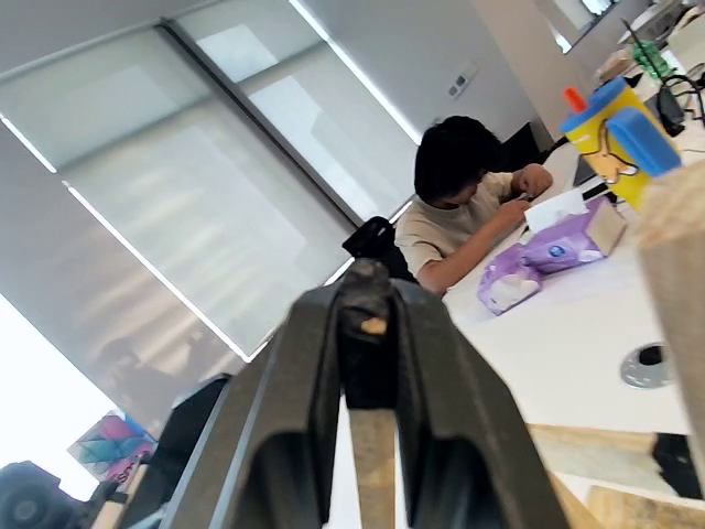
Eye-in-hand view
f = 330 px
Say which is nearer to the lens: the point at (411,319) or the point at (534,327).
point at (411,319)
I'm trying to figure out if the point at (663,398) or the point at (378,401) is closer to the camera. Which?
point at (378,401)
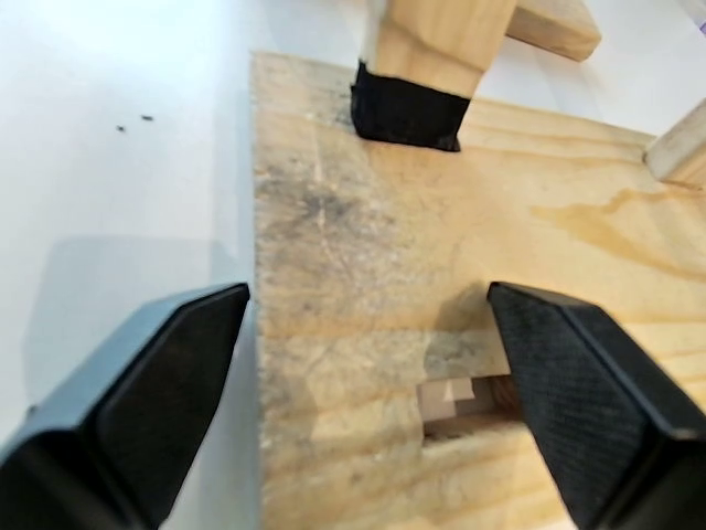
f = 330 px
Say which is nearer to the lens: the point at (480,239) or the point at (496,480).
point at (496,480)
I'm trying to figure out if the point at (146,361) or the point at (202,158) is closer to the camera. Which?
point at (146,361)
